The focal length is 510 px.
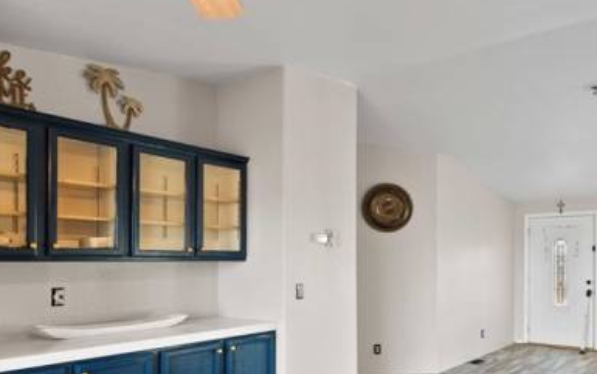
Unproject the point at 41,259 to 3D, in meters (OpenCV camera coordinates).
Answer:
(-1.31, 0.40, 2.76)

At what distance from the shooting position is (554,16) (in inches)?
107

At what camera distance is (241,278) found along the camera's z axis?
3.77 meters

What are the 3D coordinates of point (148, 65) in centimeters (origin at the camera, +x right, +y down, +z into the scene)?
(-98, -79, 368)

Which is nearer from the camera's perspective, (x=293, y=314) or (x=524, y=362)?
(x=293, y=314)

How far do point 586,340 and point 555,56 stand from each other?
4.91m

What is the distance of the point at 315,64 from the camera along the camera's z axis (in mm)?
3676

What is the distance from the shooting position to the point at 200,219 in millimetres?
3519

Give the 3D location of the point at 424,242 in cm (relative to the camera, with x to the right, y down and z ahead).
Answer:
(144, 65, 554)

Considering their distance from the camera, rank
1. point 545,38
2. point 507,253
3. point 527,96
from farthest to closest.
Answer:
point 507,253
point 527,96
point 545,38

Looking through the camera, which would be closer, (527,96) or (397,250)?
(527,96)

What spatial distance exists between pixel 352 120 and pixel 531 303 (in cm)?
482

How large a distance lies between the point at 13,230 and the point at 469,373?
4.69 m

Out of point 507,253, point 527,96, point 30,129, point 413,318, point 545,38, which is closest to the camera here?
point 30,129

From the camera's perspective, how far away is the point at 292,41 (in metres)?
3.26

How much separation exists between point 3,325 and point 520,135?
452 cm

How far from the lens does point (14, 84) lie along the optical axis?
320 cm

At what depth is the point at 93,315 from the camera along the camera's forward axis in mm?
3321

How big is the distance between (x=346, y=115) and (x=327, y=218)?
2.79ft

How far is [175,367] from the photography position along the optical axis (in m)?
2.95

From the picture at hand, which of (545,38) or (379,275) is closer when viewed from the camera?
(545,38)

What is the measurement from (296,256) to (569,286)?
517cm

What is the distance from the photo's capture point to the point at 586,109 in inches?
164
